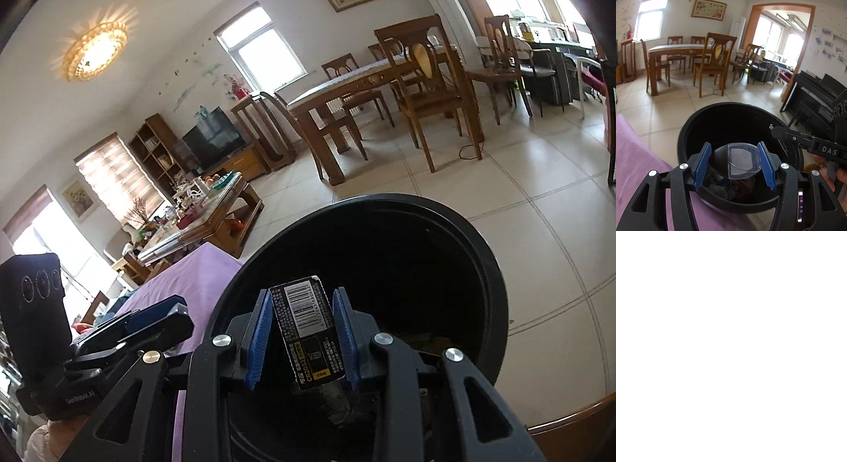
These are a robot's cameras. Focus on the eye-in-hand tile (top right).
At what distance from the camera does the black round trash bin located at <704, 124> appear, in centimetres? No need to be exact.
About 25 centimetres.
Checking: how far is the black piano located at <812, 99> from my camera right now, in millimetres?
About 1243 millimetres.
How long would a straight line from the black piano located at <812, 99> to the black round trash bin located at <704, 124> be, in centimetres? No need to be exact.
About 159 centimetres.
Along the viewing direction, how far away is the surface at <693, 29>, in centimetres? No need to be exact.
About 215 centimetres.
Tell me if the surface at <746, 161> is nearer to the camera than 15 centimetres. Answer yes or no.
Yes.
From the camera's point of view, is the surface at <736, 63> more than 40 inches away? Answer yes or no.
Yes.
